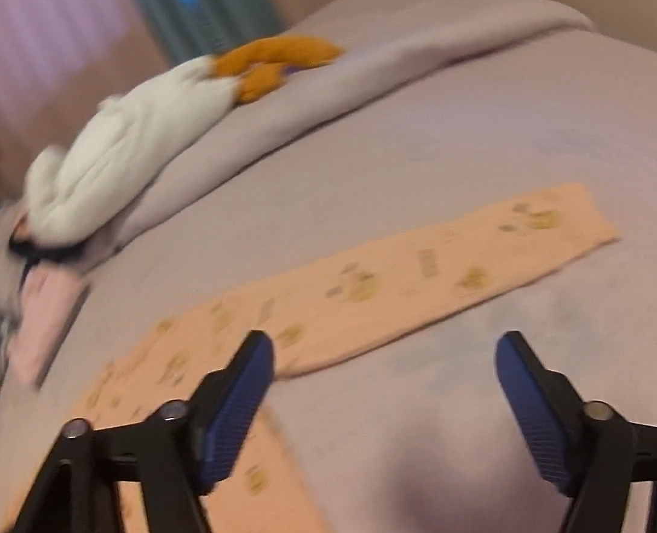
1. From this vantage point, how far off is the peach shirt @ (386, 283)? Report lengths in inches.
Around 12.8 inches
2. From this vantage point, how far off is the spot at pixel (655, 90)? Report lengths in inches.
Around 11.5 inches
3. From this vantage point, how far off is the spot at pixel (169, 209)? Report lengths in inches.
Around 26.3 inches
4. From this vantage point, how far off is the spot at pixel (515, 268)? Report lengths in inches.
Around 10.5 inches
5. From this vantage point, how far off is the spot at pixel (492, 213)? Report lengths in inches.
Around 12.4 inches
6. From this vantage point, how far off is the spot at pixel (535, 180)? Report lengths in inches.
Around 12.3 inches
